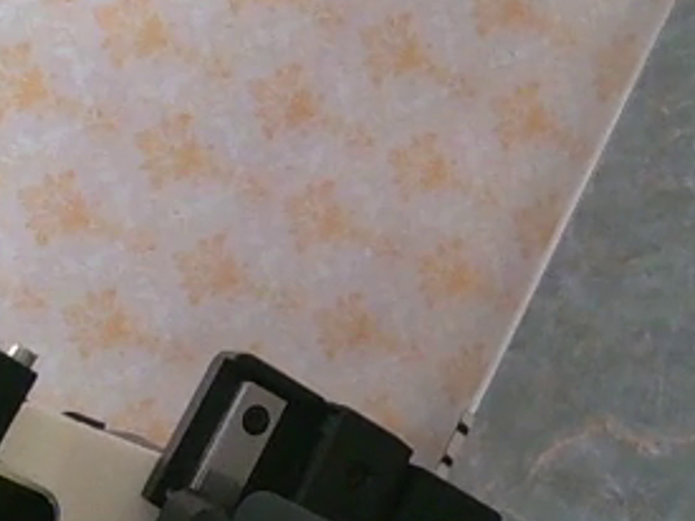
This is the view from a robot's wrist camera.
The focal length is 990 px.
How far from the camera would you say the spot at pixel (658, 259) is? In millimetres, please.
645

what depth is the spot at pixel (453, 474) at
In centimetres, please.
76.0

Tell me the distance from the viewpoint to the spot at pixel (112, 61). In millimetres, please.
718

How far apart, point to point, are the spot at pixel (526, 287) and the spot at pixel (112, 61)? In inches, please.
15.3

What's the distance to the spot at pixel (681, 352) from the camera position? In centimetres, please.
59.1

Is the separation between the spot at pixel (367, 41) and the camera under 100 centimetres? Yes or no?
Yes

